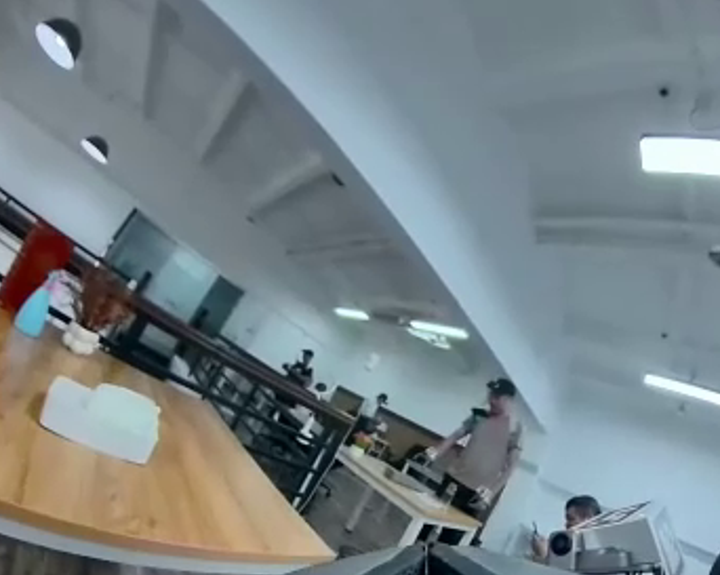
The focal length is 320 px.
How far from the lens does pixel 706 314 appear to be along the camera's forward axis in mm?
2138

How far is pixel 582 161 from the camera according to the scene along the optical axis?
2331mm

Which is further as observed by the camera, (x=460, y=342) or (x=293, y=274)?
(x=293, y=274)

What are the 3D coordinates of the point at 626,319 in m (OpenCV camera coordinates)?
(3.086, 0.172, 3.007)

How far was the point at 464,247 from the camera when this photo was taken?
8.173ft

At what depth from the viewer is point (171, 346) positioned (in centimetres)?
571.8

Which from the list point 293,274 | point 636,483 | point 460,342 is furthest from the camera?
point 293,274

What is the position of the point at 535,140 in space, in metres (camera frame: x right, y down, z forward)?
(1.397, -1.328, 2.491)

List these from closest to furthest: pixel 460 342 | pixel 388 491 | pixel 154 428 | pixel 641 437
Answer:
pixel 154 428
pixel 388 491
pixel 641 437
pixel 460 342

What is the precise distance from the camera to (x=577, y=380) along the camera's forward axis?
4170 mm

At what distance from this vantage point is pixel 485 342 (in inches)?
106.54

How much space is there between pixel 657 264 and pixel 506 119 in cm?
190.5

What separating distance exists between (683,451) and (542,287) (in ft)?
10.031

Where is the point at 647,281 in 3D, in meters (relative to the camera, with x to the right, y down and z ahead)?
(2.807, -0.267, 2.505)

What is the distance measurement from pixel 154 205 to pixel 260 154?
232.7cm

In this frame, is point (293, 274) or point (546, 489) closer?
point (546, 489)

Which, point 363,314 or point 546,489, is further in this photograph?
point 363,314

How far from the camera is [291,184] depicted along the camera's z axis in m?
4.959

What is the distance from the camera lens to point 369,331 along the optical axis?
6.349m

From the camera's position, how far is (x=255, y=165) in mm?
5399

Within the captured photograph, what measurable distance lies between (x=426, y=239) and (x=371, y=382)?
4141 mm

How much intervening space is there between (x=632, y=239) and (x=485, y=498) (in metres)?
2.590

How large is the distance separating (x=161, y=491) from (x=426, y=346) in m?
5.721
